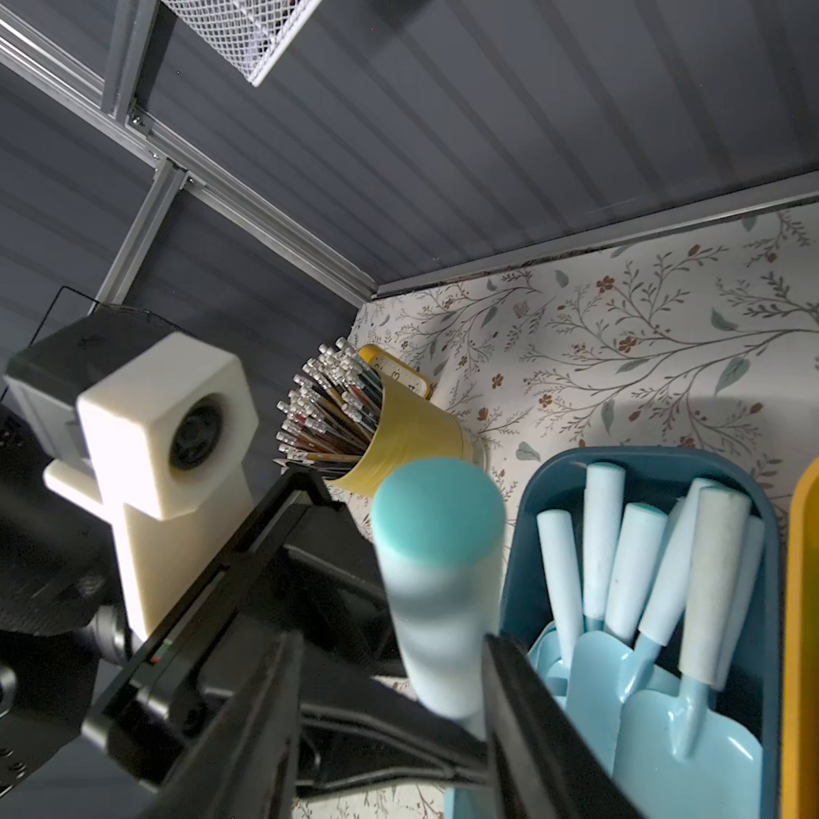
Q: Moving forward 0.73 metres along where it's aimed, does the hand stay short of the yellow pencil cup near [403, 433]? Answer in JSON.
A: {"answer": false}
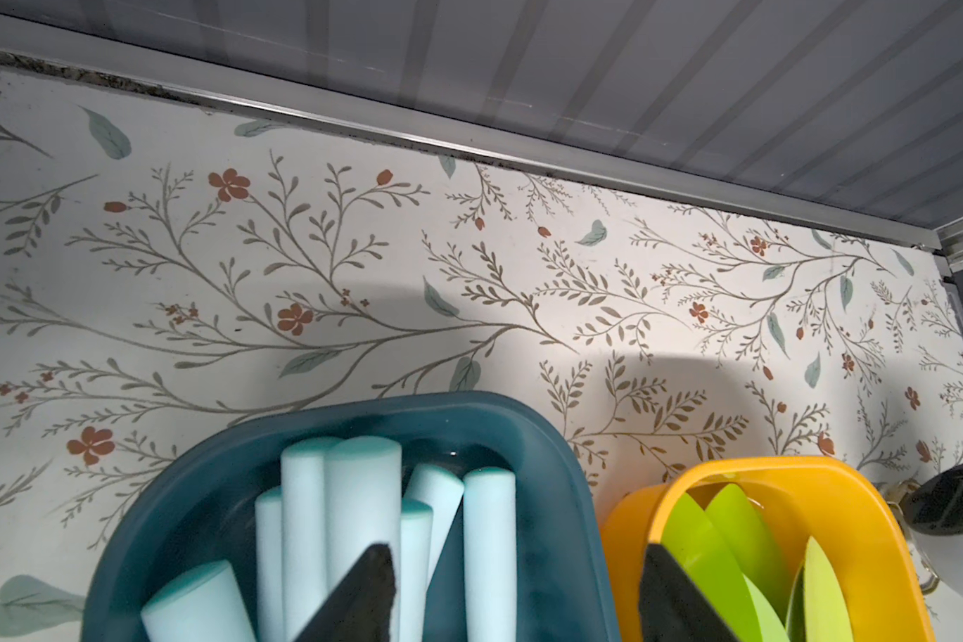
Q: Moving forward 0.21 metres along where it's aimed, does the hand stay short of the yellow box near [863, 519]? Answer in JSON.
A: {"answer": false}
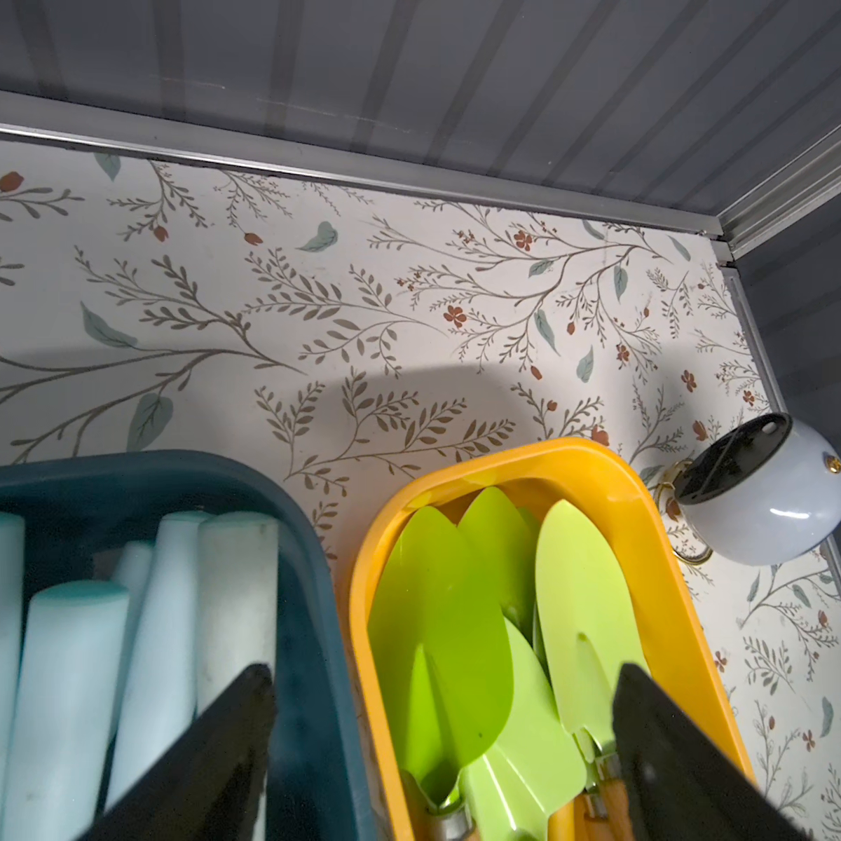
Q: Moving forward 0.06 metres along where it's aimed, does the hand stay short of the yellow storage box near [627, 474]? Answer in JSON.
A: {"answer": true}
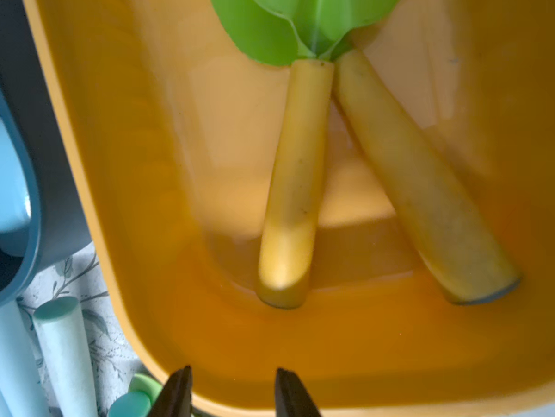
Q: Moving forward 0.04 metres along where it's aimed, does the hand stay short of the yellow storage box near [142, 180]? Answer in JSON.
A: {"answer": true}
